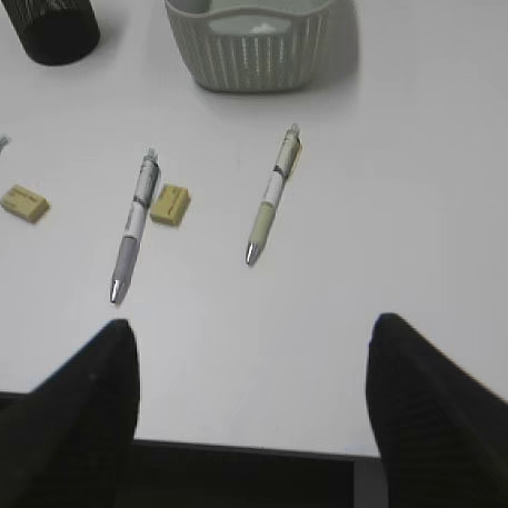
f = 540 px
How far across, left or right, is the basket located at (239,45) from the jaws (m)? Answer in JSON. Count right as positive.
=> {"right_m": -0.005}
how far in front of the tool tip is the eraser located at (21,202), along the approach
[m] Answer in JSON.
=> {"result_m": 0.320}
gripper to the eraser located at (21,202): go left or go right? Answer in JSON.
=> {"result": "left"}
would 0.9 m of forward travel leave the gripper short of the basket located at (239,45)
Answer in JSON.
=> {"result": false}
